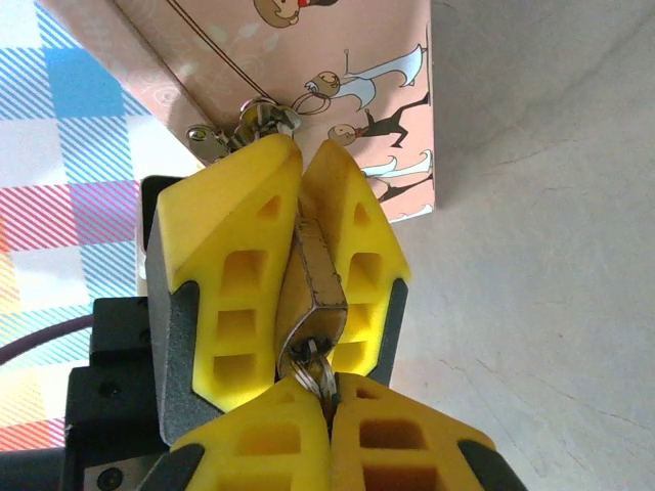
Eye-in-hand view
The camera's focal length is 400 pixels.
1. In terms of distance from the camera, does the small brass padlock near (x=309, y=268) exceed the surface at (x=509, y=127)? Answer in JSON.
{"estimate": false}
2. Straight-line distance, the small brass padlock near (x=309, y=268) to the silvery key near (x=325, y=371) in cm? Answer in JSON.
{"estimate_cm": 2.2}
3. What distance is the silvery key near (x=325, y=371) from the camera at in cm? Answer in JSON.
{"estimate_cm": 8.4}
4. Between the surface at (x=581, y=336) and the surface at (x=204, y=216), which is at greater depth? Answer in JSON.
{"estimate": "surface at (x=581, y=336)"}
